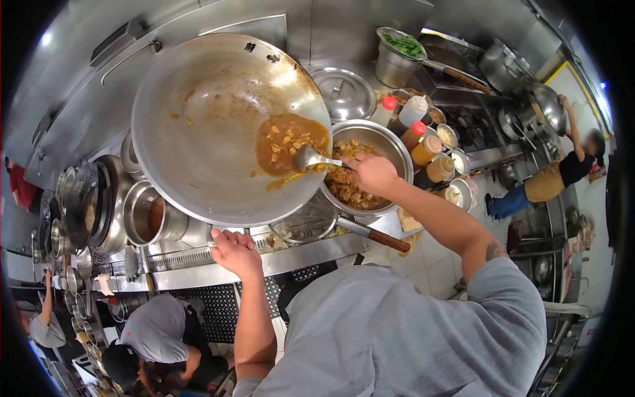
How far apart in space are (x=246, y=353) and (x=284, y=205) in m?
0.360

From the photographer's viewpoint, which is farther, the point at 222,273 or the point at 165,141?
the point at 222,273

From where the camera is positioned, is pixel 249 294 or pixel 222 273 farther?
pixel 222 273

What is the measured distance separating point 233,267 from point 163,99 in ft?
1.413

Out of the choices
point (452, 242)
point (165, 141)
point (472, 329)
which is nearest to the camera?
point (472, 329)

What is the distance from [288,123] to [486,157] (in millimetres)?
1263

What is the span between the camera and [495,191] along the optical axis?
1403mm

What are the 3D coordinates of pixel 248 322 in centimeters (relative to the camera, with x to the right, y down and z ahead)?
(-12.3, 24.6, 34.4)

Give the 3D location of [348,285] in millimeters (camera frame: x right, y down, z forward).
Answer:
(74, 162, 361)

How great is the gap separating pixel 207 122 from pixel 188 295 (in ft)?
4.508

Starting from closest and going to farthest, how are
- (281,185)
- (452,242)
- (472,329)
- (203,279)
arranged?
(472,329)
(452,242)
(281,185)
(203,279)

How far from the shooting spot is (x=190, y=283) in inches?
24.53

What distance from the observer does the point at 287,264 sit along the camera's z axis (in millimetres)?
660

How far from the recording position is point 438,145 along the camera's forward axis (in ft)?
1.808

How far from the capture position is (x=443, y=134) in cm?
73.4

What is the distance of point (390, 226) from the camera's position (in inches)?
27.11

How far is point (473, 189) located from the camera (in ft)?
2.243

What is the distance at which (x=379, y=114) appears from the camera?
69.5 cm

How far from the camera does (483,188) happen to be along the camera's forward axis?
146.2cm

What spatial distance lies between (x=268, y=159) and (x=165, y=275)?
62.6 cm

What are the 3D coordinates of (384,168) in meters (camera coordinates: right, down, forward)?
(0.170, -0.072, 0.440)

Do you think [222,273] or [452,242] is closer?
[452,242]

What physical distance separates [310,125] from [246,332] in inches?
23.07
